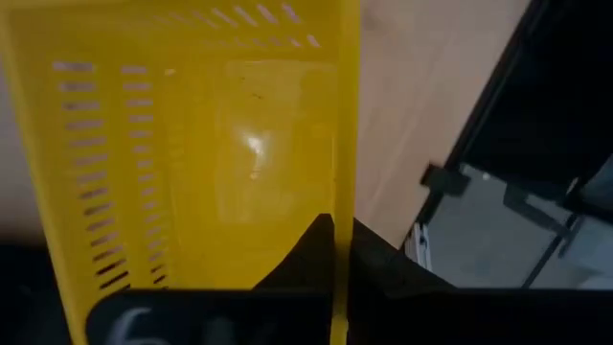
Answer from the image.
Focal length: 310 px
Q: Please identify which of the spot at (179, 208) and the spot at (426, 19) is nearest the camera.
A: the spot at (179, 208)
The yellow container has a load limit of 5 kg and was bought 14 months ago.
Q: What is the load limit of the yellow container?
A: The load limit of the yellow container is 5 kg.
Q: is the spot at (376, 199) more distant from the lens than the spot at (11, 157)
A: yes
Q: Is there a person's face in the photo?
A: No, there isn't.
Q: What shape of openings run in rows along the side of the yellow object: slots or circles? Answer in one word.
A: Slots
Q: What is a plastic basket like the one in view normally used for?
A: It is normally used for holding or carrying things.
